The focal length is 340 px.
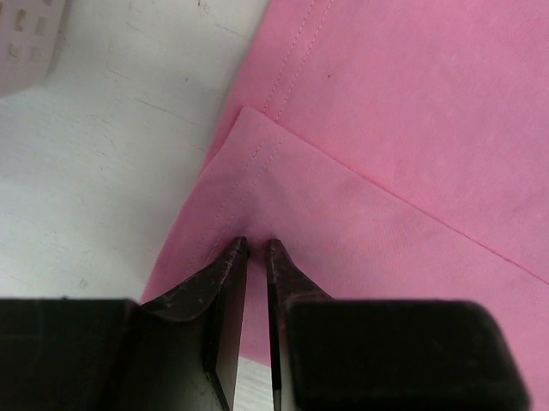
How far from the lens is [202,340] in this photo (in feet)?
0.210

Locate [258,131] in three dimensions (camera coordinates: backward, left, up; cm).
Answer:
(-14.0, 0.4, 3.2)

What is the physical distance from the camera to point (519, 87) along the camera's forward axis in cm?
12.9

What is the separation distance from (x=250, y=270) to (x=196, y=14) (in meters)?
0.110

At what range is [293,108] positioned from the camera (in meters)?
0.138

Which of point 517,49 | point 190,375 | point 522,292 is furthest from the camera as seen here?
point 522,292

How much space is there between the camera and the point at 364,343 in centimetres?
3.2

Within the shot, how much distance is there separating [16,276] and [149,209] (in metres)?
0.083

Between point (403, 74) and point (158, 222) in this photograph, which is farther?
point (158, 222)

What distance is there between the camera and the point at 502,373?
0.099 feet

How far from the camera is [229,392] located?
0.334 ft

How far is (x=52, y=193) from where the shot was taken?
157 mm

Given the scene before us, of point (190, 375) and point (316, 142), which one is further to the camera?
point (316, 142)

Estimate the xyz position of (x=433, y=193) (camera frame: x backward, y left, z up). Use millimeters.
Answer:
(-142, -70, 7)

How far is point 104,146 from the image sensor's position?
0.149m

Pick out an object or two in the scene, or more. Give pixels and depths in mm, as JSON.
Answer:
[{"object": "pink t-shirt", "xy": [386, 155], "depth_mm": 140}]

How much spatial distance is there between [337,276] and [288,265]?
2.15 inches

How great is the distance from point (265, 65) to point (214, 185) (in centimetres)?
5.4
